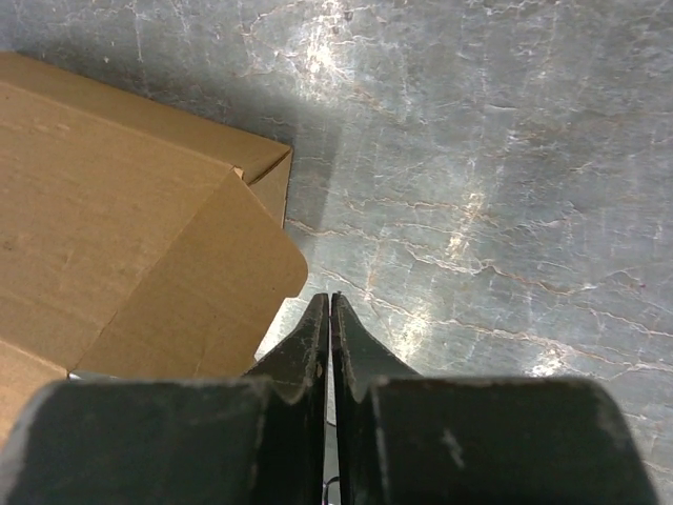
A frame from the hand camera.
Can you tell me whether pixel 359,274 or pixel 564,141 is closer to the camera? Going with pixel 564,141.
Estimate the real-world distance between pixel 564,141 and pixel 359,274. (in centimetres) roughly 12.0 cm
how much behind pixel 157,469 is pixel 462,239
(in centimetres) Pixel 462,239 is farther by 17.2 cm.
How much farther than pixel 44,218 is pixel 385,166 from the camera? (in centimetres) My estimate is 5.6 cm.
Has pixel 93,341 got more than 5 cm of space between it and the camera? (Y/N) Y
If you stretched a string from pixel 93,341 straight to pixel 462,239, how long would it be? (in centimetres) Straight line: 16.0 cm.
